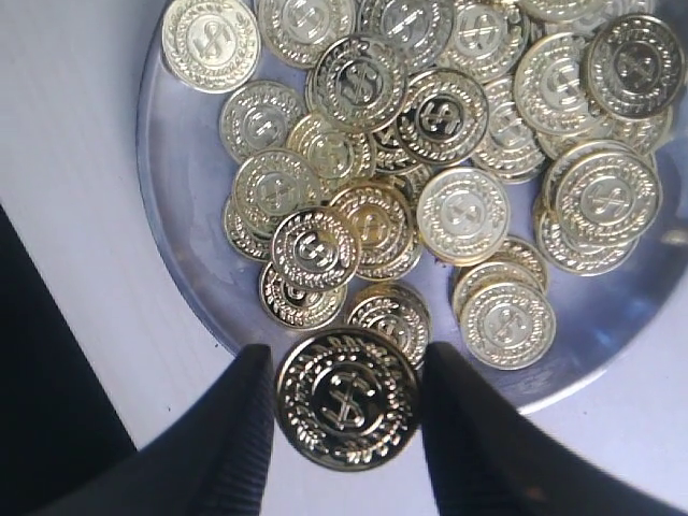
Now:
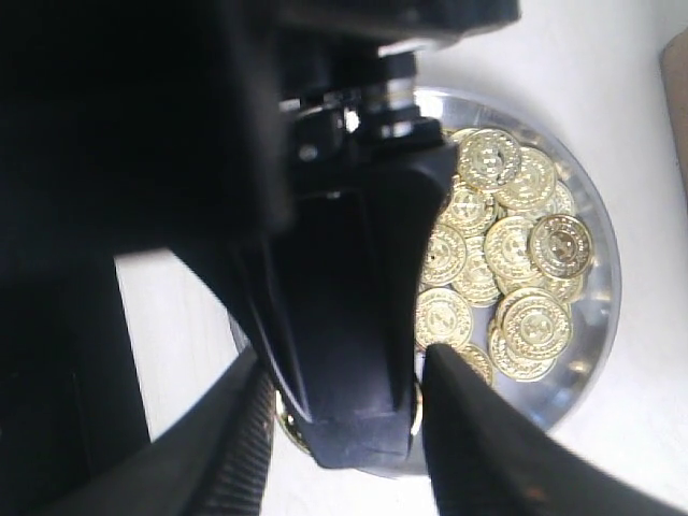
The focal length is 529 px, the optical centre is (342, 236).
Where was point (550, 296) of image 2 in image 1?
[624, 148]
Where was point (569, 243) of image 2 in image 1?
[648, 59]
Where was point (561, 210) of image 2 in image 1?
[631, 7]
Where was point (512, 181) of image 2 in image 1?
out of view
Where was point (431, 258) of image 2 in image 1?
[436, 126]
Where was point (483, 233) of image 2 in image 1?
[510, 72]
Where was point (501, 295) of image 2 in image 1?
[547, 160]
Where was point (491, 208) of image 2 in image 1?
[518, 27]
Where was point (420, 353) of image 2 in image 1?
[441, 261]
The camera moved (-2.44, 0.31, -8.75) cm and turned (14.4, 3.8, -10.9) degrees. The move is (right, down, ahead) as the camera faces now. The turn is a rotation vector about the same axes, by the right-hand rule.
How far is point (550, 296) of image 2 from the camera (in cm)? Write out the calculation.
Same point in image 1: (624, 148)
Lens distortion: small
Corrected for the turn = (624, 148) rotated by (-14.4, -3.8, 10.9) degrees = (580, 332)
Parallax in y = 332 - 296 = 36 px
Pixels from centre = 332 - 236 = 96 px
Depth = (focal length * move down - pixels from centre * move ahead) / parallax = (529 * 0.31 - 96 * (-8.75)) / 36 = (163.99 - (-840)) / 36 = 1003.99 / 36 = 27.9 cm
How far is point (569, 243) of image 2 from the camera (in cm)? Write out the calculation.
Same point in image 1: (648, 59)
Lens distortion: small
Corrected for the turn = (648, 59) rotated by (-14.4, -3.8, 10.9) degrees = (607, 253)
Parallax in x = 607 - 569 = 38 px
Pixels from centre = 607 - 342 = 265 px
Depth = (focal length * move right - pixels from centre * move ahead) / parallax = (529 * (-2.44) - 265 * (-8.75)) / 38 = (-1290.76 - (-2318.75)) / 38 = 1027.99 / 38 = 27.1 cm
